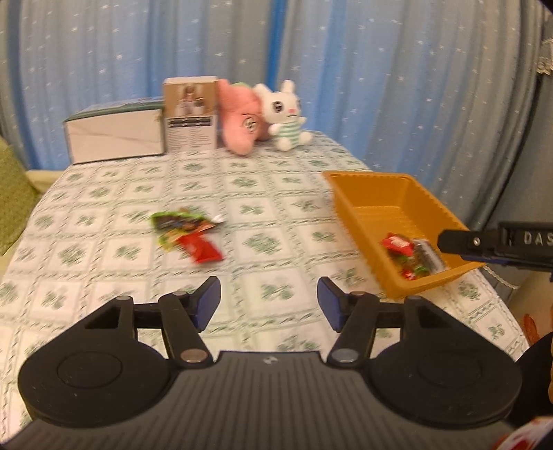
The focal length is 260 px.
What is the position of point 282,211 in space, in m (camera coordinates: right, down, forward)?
(0.021, -0.013, 0.450)

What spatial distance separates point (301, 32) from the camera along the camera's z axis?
663mm

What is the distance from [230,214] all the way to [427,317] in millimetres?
379

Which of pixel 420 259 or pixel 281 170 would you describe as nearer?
pixel 420 259

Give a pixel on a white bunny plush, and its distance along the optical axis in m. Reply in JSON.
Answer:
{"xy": [285, 116], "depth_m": 0.624}

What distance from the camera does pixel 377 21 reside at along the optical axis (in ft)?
2.16

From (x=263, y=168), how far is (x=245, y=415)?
1.822ft

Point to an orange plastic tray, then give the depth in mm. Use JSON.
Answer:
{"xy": [349, 204], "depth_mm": 370}

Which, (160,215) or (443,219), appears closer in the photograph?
(160,215)

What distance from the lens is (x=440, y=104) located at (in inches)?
32.60

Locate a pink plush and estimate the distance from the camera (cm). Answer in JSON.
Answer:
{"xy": [242, 118], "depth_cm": 62.9}

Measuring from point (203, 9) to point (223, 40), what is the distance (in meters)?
0.15

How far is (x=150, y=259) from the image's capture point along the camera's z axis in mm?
331

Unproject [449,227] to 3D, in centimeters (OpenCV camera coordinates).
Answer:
(31.5, 1.5, 37.4)

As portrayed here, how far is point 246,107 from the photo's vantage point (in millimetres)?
628

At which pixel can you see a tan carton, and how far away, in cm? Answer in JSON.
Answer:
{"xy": [190, 114], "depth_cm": 58.3}

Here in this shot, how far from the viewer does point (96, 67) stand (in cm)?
70.3

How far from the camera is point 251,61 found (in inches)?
27.75

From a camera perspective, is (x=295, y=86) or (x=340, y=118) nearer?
(x=295, y=86)

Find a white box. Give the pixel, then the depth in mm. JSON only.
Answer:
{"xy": [116, 133], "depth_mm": 533}

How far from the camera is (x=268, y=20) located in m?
0.63

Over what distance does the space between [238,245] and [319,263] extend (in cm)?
11.9
